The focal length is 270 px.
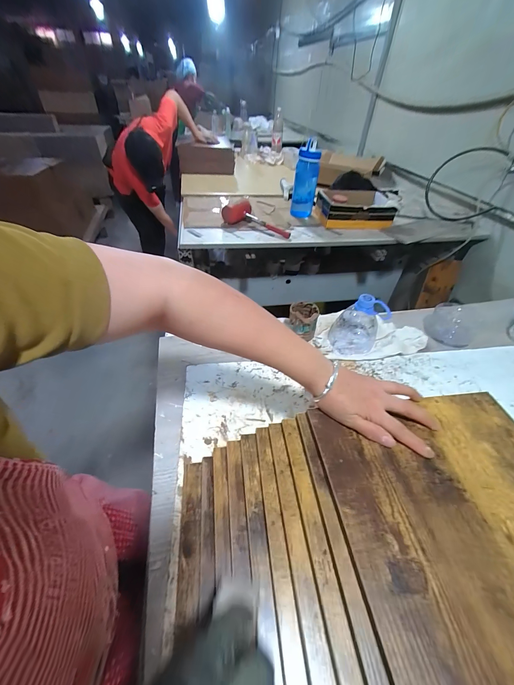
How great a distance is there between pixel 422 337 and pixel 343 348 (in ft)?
0.629

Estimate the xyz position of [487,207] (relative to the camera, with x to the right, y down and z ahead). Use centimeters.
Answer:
(100.9, -59.2, 119.1)

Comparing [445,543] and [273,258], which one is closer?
[445,543]

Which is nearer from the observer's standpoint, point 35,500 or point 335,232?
point 35,500

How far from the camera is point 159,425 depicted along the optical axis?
0.466 meters

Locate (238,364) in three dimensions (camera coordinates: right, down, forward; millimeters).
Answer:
(-39, 47, 572)

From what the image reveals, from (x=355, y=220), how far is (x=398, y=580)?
127.9cm

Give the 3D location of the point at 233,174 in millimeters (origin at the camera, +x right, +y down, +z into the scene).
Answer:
(-170, -1198, 1941)

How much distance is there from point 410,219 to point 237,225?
2.717ft

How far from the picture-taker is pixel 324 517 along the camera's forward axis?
10.97 inches

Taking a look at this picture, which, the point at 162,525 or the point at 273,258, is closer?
the point at 162,525

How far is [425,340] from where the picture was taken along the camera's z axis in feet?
2.106

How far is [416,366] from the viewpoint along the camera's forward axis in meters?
0.595

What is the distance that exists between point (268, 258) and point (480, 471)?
1.499 m

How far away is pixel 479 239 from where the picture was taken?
123.9cm

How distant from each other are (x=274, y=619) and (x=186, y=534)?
140mm

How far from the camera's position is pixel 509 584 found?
23.8 cm

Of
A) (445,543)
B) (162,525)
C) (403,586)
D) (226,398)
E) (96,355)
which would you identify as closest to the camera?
(403,586)

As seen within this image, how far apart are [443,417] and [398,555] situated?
185 millimetres

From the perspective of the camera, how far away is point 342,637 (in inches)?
8.92

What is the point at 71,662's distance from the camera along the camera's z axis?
0.178 meters

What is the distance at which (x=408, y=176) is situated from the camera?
1858 millimetres

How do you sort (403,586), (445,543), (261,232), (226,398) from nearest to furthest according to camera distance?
1. (403,586)
2. (445,543)
3. (226,398)
4. (261,232)
